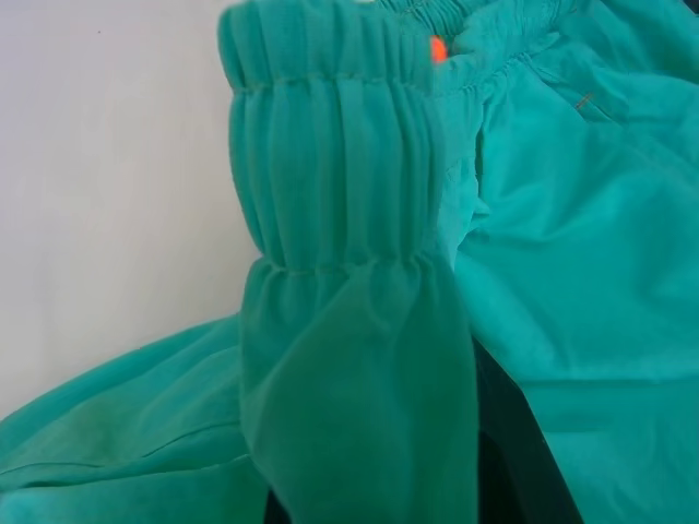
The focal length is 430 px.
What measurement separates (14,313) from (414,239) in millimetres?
230

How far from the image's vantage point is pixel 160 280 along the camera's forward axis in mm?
207

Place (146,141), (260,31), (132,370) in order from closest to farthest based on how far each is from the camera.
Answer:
(260,31)
(132,370)
(146,141)

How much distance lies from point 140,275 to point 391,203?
180 mm

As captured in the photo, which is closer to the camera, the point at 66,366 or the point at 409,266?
the point at 409,266

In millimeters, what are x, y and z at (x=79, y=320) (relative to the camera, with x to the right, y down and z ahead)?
(-131, 27, 205)

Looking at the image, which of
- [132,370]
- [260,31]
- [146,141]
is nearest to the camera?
[260,31]

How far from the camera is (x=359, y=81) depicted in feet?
0.224

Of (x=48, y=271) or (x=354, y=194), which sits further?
(x=48, y=271)

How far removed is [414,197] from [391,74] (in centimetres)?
2.1

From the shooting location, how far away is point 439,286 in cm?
6.6

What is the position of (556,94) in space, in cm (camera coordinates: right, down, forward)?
(6.9, -5.8, 14.4)

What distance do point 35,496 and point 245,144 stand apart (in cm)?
13.6

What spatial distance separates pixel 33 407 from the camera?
160mm

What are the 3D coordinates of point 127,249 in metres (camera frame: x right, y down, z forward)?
(-0.114, -0.008, 0.217)

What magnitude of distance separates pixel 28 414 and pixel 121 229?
0.320 feet

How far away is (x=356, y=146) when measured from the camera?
0.067m

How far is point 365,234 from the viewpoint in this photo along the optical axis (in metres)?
0.068

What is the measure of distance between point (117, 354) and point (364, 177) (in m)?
0.177

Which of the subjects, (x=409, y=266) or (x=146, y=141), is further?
(x=146, y=141)

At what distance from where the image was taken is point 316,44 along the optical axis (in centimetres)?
6.6

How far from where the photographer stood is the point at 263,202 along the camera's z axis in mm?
68

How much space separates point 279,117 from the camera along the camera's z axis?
0.215ft
